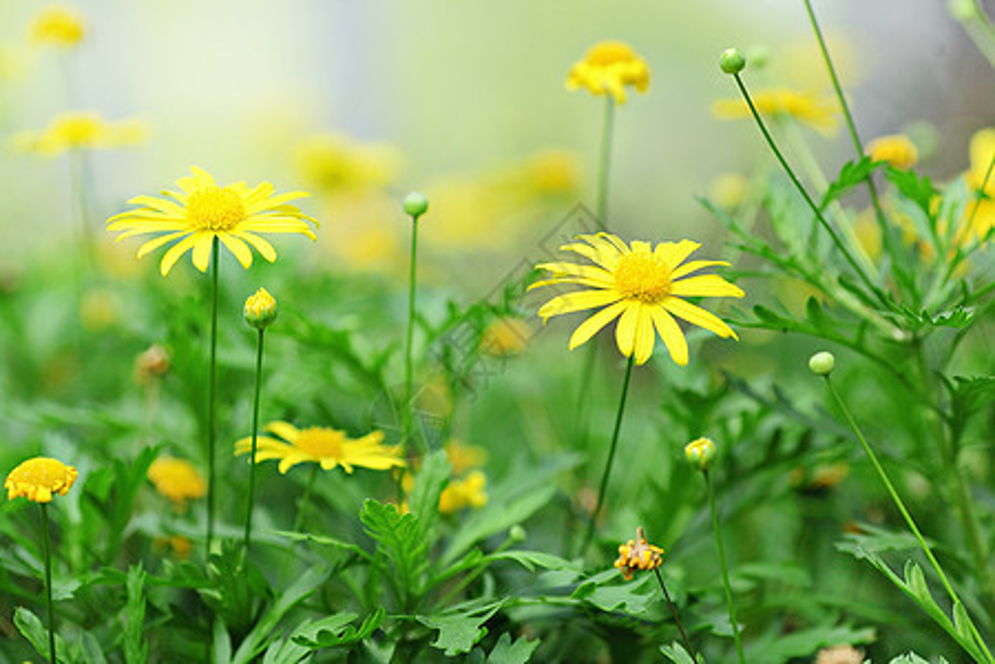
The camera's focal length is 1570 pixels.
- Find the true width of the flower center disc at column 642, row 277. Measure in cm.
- 1.4 centimetres, roughly.
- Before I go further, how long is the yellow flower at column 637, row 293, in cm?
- That's around 5.0 centimetres.
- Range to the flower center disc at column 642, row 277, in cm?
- 37.9 centimetres or so.
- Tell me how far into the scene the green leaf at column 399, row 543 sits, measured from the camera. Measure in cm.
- The camera is 38.8 centimetres from the green leaf at column 399, row 543.
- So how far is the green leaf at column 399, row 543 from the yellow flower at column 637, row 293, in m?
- About 0.085 metres apart.
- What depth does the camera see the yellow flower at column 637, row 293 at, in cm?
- About 37.9 centimetres from the camera.
